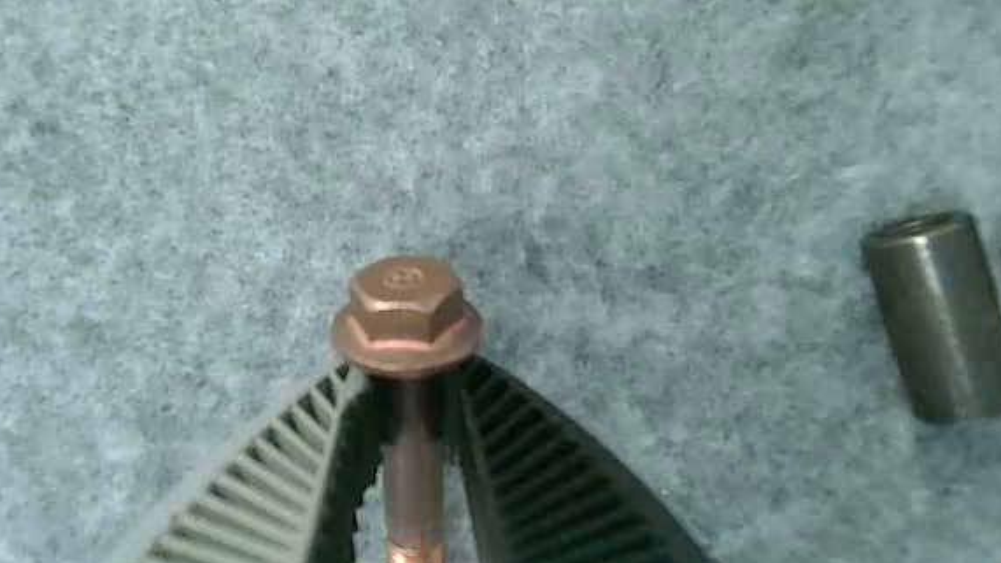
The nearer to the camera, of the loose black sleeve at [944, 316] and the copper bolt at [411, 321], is the copper bolt.
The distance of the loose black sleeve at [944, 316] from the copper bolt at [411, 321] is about 9.2 cm.
